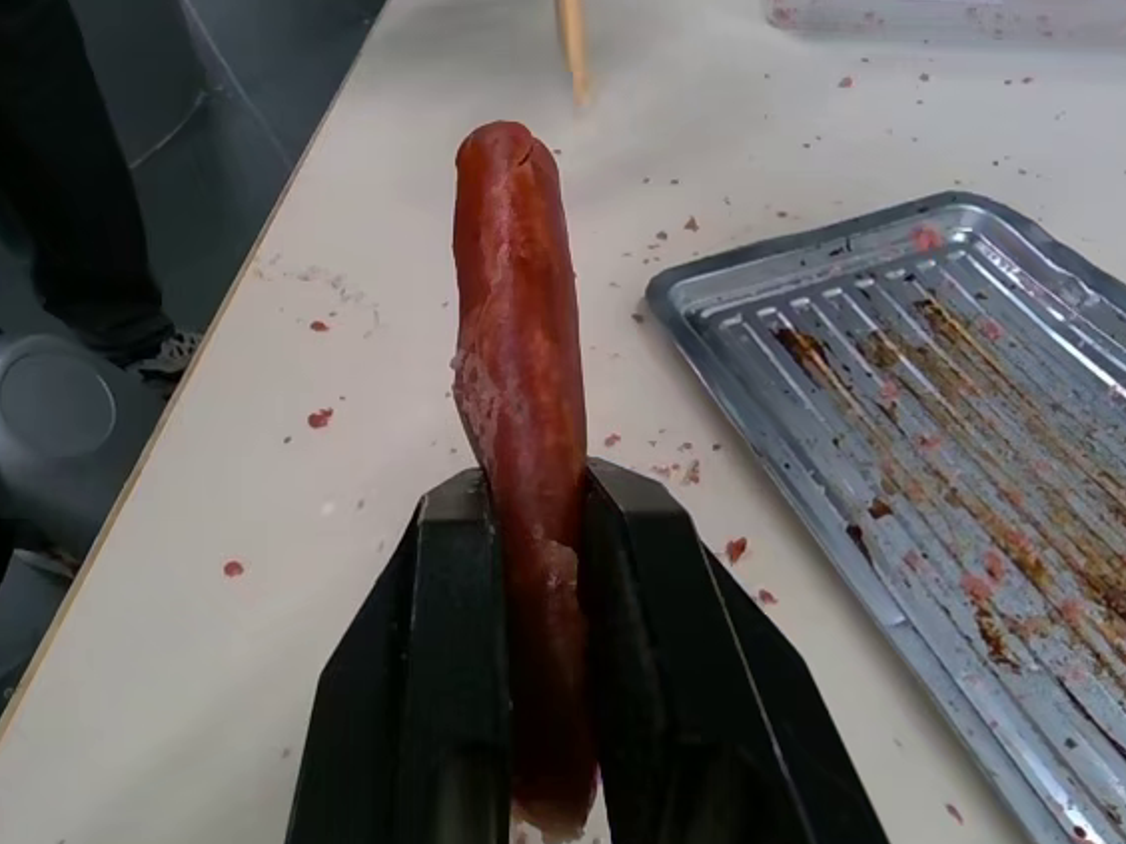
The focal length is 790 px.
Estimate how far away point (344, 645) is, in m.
0.067
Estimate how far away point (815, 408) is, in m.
0.222
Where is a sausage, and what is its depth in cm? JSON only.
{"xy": [520, 384], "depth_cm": 8.7}
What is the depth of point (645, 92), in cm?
33.7
